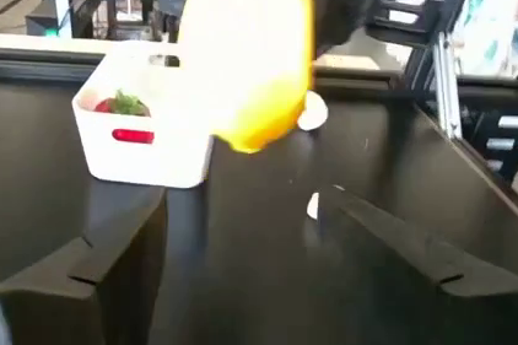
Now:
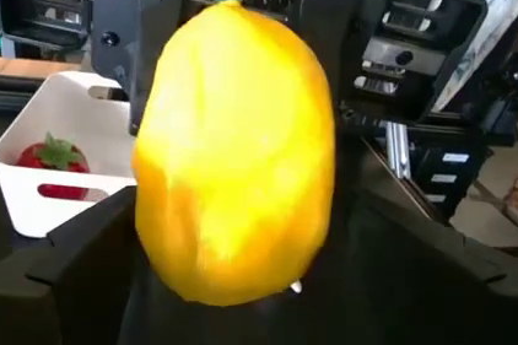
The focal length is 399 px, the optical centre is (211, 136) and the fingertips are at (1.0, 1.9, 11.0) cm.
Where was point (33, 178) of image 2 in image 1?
[109, 123]
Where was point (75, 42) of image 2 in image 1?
out of view
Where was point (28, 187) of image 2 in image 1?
[105, 132]
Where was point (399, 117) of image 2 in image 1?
[420, 42]
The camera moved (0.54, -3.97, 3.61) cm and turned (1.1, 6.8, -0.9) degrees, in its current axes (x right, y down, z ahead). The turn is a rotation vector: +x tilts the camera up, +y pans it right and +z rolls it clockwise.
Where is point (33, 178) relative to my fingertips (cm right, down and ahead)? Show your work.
Match in image 1: (109, 123)
Lens distortion: small
Without the rotation = (109, 123) rotated by (-1.1, -6.8, 0.9) degrees = (57, 128)
Disparity in y = 128 − 178 = -50 px
Pixels from centre = 128 − 136 = -8 px
Depth = (focal length × move down − pixels from centre × move ahead) ÷ disparity = (399 × (-3.97) − (-8) × 3.61) ÷ (-50) = (-1584.03 − (-28.88)) ÷ (-50) = -1555.15 ÷ (-50) = 31.1 cm
Right of the camera = (x − centre x) × depth ÷ focal length = (33 − 211) × 31.1 ÷ 399 = -13.9 cm
Down from the camera = (y − centre y) × depth ÷ focal length = (178 − 136) × 31.1 ÷ 399 = 3.3 cm
From the fingertips = (right, down, depth) − fingertips = (-13.9, 3.3, 31.1) − (1.0, 1.9, 11.0) = (-14.9, 1.4, 20.1) cm
Between the fingers? no
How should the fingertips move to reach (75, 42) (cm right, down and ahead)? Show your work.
Match in image 1: out of view, so can't triangulate
Depth by eye ≈ 15.5 cm
Right of the camera = (x − centre x) × depth ÷ focal length = (75 − 211) × 15.5 ÷ 399 = -5.3 cm
Down from the camera = (y − centre y) × depth ÷ focal length = (42 − 136) × 15.5 ÷ 399 = -3.7 cm
From the fingertips = (right, down, depth) − fingertips = (-5.3, -3.7, 15.5) − (1.0, 1.9, 11.0) = (-6.3, -5.6, 4.5) cm
Between the fingers? no
